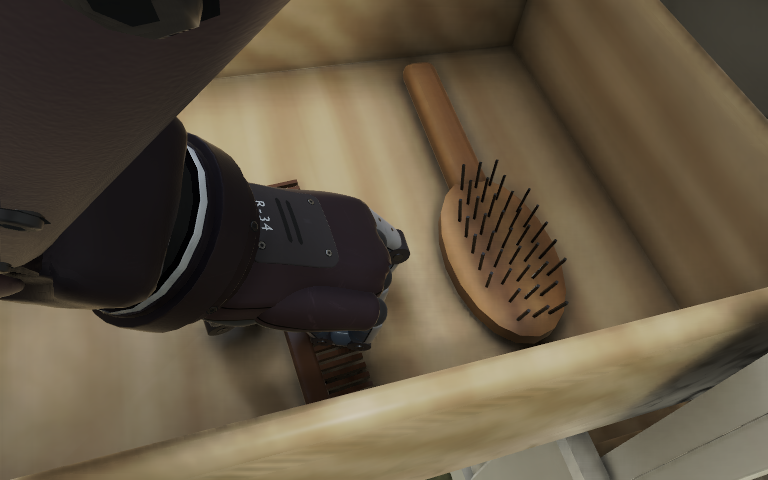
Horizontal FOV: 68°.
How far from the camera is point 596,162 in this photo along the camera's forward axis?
1.244ft

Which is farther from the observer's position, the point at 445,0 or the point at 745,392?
the point at 445,0

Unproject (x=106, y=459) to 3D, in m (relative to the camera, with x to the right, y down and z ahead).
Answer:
(-0.076, 0.060, 0.158)

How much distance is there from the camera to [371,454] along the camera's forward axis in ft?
0.652

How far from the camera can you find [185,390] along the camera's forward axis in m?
0.277

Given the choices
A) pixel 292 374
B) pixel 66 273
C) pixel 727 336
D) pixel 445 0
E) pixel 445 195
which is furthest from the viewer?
pixel 445 0

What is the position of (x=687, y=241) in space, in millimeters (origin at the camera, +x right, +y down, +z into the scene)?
(166, 1, 314)

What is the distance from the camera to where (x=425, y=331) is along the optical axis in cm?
30.6

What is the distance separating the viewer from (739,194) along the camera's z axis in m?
0.276

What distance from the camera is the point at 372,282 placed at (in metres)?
0.236

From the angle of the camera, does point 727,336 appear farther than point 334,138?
No

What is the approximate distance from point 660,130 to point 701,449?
0.170m

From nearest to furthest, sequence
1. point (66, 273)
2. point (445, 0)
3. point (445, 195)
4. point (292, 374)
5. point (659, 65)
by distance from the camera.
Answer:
1. point (66, 273)
2. point (292, 374)
3. point (659, 65)
4. point (445, 195)
5. point (445, 0)

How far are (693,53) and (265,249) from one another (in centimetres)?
23.8

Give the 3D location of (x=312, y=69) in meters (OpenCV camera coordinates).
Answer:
(-0.052, -0.124, 0.416)

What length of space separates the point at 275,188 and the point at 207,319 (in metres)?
0.060

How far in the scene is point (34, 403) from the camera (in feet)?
0.875

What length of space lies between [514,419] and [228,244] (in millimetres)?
127

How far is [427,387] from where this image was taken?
0.176m

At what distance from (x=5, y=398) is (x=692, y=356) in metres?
0.299

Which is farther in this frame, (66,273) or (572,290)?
(572,290)

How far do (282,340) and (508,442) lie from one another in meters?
0.121

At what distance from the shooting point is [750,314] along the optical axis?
0.667ft
